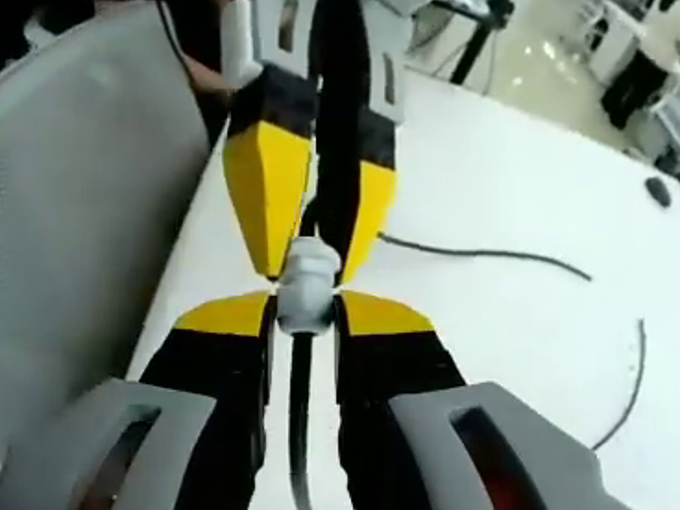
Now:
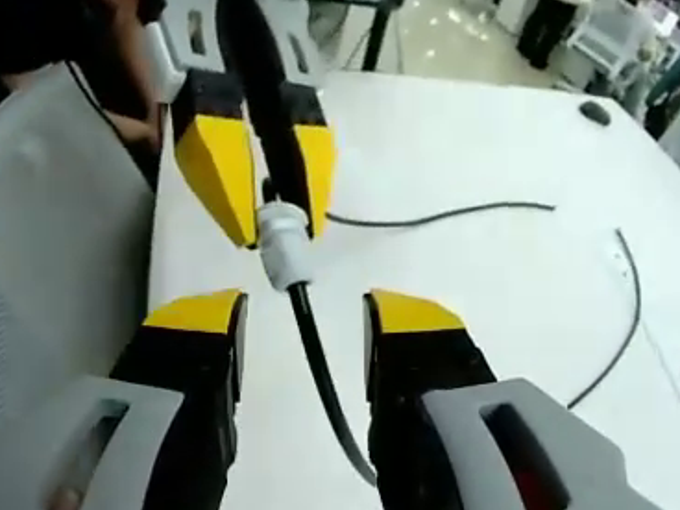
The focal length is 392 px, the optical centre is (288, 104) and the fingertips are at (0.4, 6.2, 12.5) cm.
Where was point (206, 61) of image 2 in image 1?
[289, 60]
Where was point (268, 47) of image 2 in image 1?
[360, 61]
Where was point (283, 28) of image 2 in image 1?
[381, 47]
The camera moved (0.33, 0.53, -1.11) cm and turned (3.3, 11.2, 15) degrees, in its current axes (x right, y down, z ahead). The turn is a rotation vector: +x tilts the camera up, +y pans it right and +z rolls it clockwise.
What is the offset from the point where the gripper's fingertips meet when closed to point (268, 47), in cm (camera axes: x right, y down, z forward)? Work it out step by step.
Same point in image 1: (360, 61)
Lens distortion: too large to triangulate
Depth by eye ≈ 17.7 cm
Right of the camera = (x - centre x) · depth / focal length = (268 - 288) · 17.7 / 392 = -0.9 cm
Down from the camera = (y - centre y) · depth / focal length = (47 - 104) · 17.7 / 392 = -2.6 cm
From the fingertips = (right, down, depth) - fingertips = (-0.9, -2.6, 17.7) - (0.4, 6.2, 12.5) = (-1.3, -8.8, 5.2) cm
If I closed now, would that point be between the fingertips? no
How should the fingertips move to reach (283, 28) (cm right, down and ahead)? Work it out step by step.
Same point in image 1: (381, 47)
Lens distortion: too large to triangulate
Depth by eye ≈ 18.5 cm
Right of the camera = (x - centre x) · depth / focal length = (283 - 288) · 18.5 / 392 = -0.2 cm
Down from the camera = (y - centre y) · depth / focal length = (28 - 104) · 18.5 / 392 = -3.6 cm
From the fingertips = (right, down, depth) - fingertips = (-0.2, -3.6, 18.5) - (0.4, 6.2, 12.5) = (-0.6, -9.8, 6.0) cm
If I closed now, would that point be between the fingertips? no
